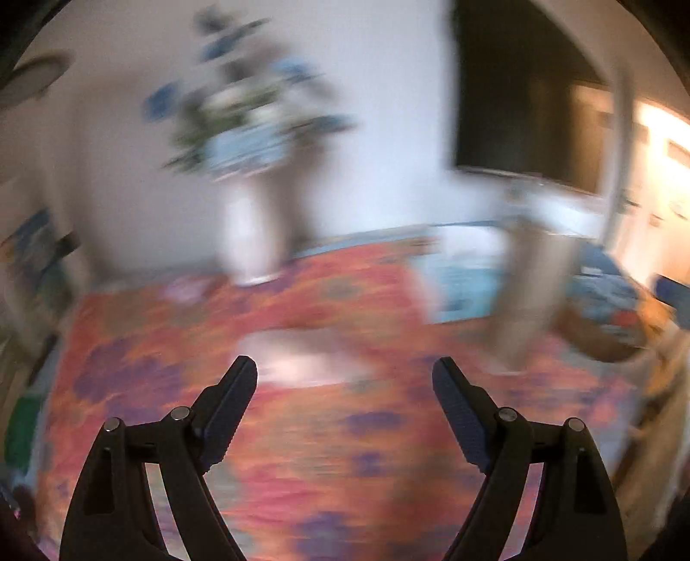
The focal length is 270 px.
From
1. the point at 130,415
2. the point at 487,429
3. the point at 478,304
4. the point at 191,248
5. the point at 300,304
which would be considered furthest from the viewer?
the point at 191,248

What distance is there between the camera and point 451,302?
11.13 inches

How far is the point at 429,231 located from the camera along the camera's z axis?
52.7cm

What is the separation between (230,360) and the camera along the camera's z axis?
255 millimetres

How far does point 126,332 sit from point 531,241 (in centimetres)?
46.9

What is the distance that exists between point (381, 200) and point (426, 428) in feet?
1.34

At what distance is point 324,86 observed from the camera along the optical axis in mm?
344

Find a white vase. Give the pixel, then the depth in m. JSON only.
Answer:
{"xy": [249, 241], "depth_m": 0.321}

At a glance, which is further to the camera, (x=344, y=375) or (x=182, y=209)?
(x=182, y=209)

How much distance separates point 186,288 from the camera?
326mm

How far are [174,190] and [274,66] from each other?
259 mm

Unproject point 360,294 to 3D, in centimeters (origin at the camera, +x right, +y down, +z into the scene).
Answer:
(2.4, 0.7, 34.9)

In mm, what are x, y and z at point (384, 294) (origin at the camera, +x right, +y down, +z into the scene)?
(55, 8, 349)

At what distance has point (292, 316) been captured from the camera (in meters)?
0.31

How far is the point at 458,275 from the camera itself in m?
0.27

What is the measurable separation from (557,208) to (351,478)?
0.814ft

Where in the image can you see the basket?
(603,341)

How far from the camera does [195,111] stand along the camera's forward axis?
28.6 centimetres

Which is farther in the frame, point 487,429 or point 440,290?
point 440,290

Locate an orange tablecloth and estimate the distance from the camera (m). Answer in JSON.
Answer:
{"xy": [301, 453], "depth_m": 0.179}
